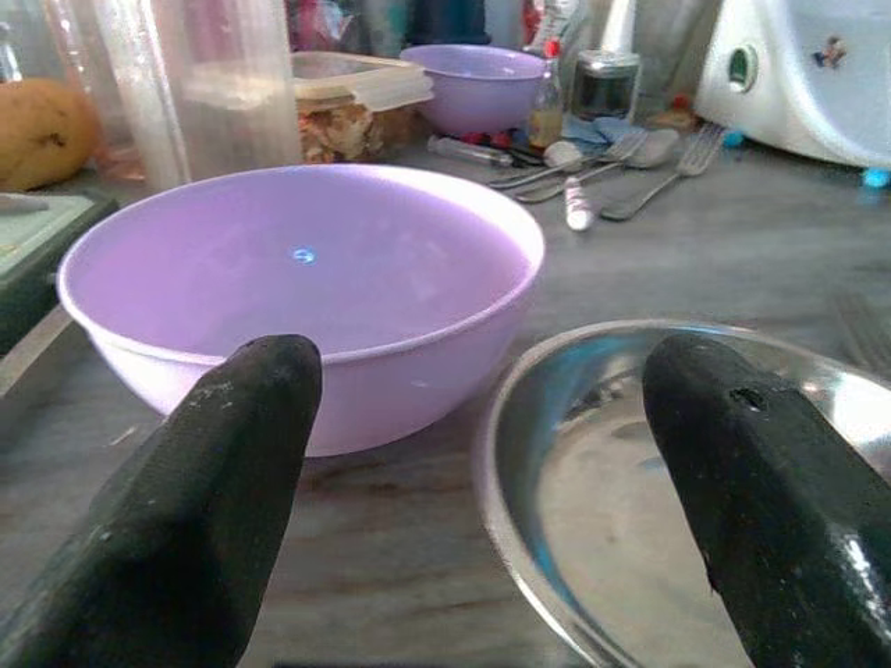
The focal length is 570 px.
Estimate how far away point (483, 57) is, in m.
0.540
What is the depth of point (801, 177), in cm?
44.3
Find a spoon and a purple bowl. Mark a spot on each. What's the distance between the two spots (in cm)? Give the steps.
Spoon: pixel (660, 142), depth ≈ 47.5 cm
Purple bowl: pixel (404, 270), depth ≈ 22.6 cm
Difference across the image ≈ 23.9 cm
Depth difference = 47.5 − 22.6 = 24.9 cm
Straight-line distance = √(difference across the image² + depth difference²) = √(23.9² + 24.9²) = 34.5 cm
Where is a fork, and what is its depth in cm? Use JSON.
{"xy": [703, 146], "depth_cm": 49.6}
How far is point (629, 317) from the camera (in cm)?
25.5
